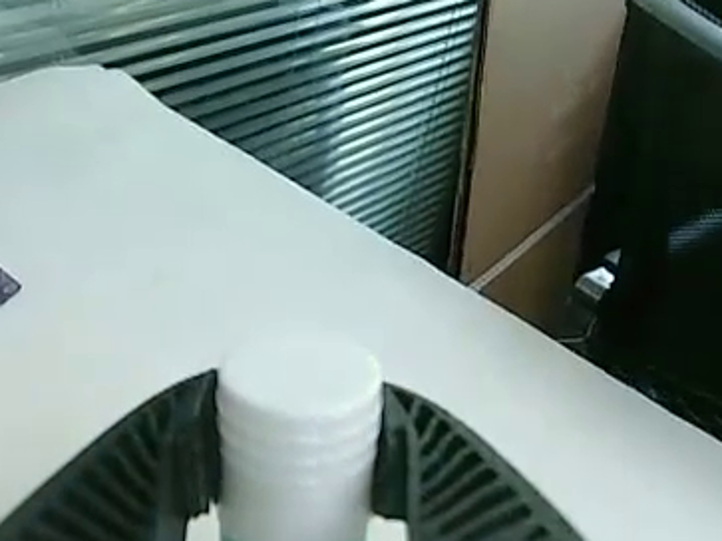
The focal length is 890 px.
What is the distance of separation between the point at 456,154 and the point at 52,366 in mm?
909

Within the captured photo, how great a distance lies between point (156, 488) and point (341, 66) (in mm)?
1039

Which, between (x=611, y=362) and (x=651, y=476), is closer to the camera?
(x=651, y=476)

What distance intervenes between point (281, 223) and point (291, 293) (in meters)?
0.079

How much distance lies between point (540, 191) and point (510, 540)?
4.417ft

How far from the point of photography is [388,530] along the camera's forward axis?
44.2cm

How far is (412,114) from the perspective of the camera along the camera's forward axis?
1263 mm

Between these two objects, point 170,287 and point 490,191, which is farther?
point 490,191

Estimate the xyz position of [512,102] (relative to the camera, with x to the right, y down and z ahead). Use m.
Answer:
(0.205, -0.228, 1.219)

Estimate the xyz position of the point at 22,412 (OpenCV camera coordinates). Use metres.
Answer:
(-0.177, 0.074, 0.467)

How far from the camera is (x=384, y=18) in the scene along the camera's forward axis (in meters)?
1.127

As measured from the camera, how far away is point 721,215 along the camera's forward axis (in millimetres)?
611

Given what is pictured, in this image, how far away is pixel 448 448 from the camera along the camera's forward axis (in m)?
0.116

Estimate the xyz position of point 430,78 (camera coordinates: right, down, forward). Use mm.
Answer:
(97, -269, 1253)

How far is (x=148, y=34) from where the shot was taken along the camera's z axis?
2.874 ft

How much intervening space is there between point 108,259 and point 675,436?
1.196 feet

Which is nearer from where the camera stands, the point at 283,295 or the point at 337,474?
the point at 337,474

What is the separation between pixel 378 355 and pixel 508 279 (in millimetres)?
926

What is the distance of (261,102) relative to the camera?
1032mm

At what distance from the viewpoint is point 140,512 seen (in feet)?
0.331

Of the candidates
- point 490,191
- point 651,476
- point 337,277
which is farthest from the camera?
point 490,191

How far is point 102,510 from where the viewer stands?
0.101 metres

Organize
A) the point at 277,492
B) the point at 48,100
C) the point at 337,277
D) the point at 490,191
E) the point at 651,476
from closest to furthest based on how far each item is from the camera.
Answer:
the point at 277,492
the point at 651,476
the point at 337,277
the point at 48,100
the point at 490,191
